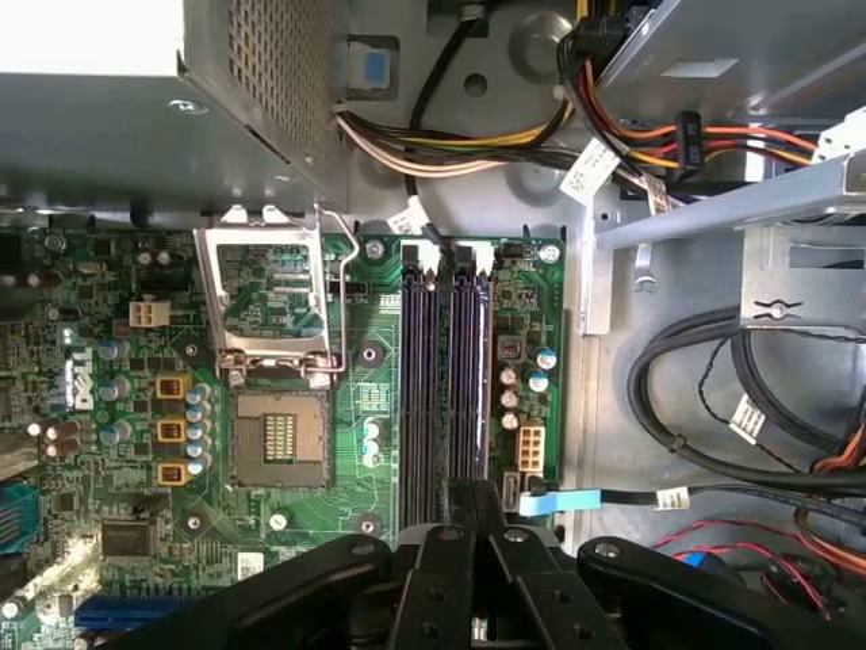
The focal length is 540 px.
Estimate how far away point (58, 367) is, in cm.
22.5
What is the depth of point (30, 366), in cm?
22.5
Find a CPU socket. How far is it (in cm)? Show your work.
Location: (279, 439)
Edge pixels: (232, 438), (328, 440)
Span in pixels = sqrt((328 - 232)^2 + (440 - 438)^2) = 96 px
Physical span ≈ 4.1 cm
Depth = focal length * physical span / span in pixels = 540 * 4.1 / 96 = 23.1 cm
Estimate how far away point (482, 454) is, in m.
0.203
